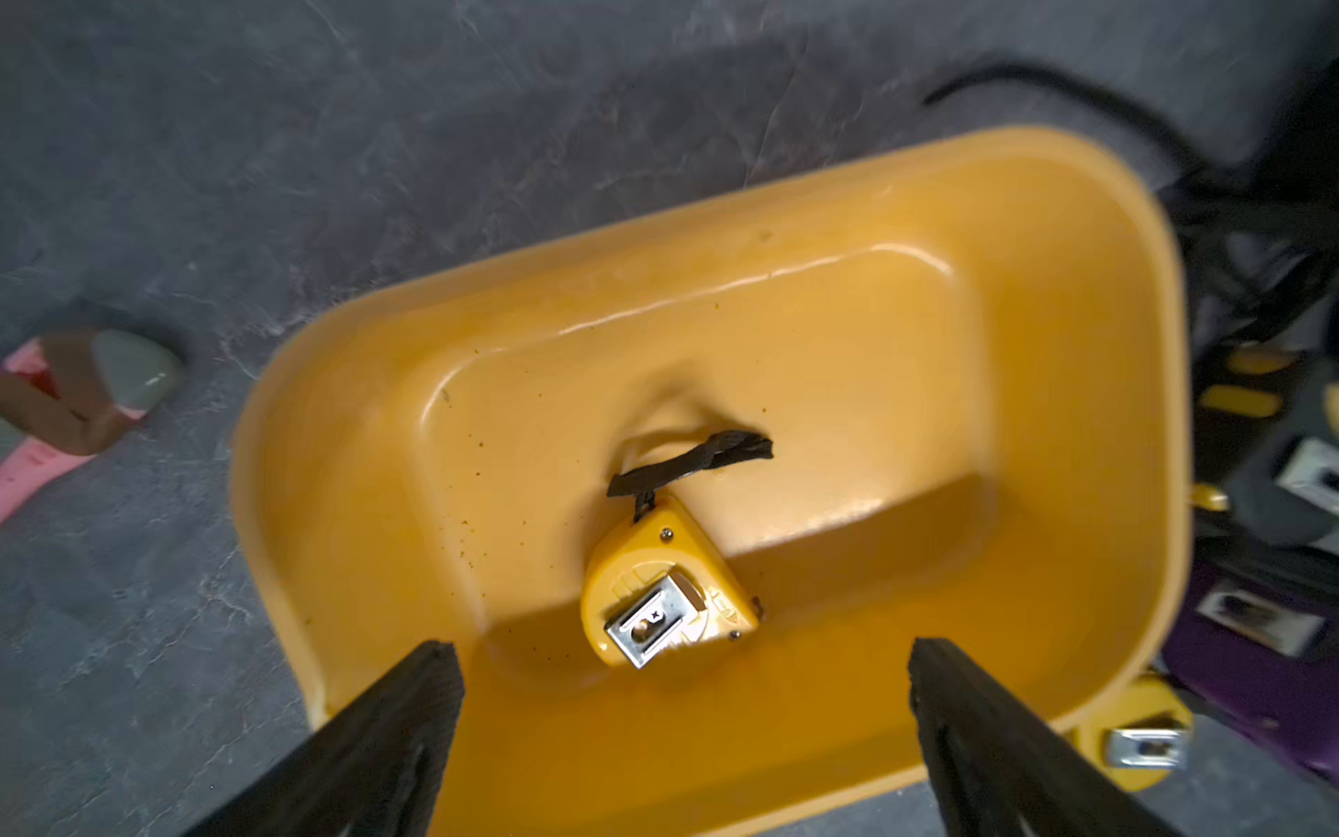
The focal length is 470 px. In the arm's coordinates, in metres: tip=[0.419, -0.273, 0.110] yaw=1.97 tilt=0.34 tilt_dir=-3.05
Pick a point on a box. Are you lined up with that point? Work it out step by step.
Box: pixel (1050, 362)
Spot straight below the gripper: (650, 534)
Offset right in the picture ≈ 0.141 m
Offset up in the picture ≈ 0.056 m
Picture right, in the arm's axes = (cos(yaw), sin(yaw)) = (cos(1.97), sin(1.97)) = (-0.389, 0.921)
Picture up, in the arm's axes = (-sin(yaw), cos(yaw)) = (-0.921, -0.389)
Move = offset right × picture right + offset up × picture up = 0.141 × (-0.389, 0.921) + 0.056 × (-0.921, -0.389) = (-0.106, 0.108) m
Goal = tip + move = (0.419, -0.273) + (-0.106, 0.108) = (0.313, -0.165) m
Distance to move = √((-0.106)² + 0.108²) = 0.151 m
Lined up (within 0.02 m)? 0.151 ≥ 0.02, so no
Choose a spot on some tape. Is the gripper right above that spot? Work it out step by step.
Tape: pixel (664, 594)
Spot straight below the gripper: (650, 534)
Offset right in the picture ≈ 0.004 m
Offset up in the picture ≈ -0.019 m
Picture right, in the arm's axes = (cos(yaw), sin(yaw)) = (cos(1.97), sin(1.97)) = (-0.389, 0.921)
Picture up, in the arm's axes = (-sin(yaw), cos(yaw)) = (-0.921, -0.389)
Move = offset right × picture right + offset up × picture up = 0.004 × (-0.389, 0.921) + (-0.019) × (-0.921, -0.389) = (0.016, 0.011) m
Goal = tip + move = (0.419, -0.273) + (0.016, 0.011) = (0.435, -0.262) m
Distance to move = √(0.016² + 0.011²) = 0.019 m
Lined up (within 0.02 m)? 0.019 < 0.02, so yes
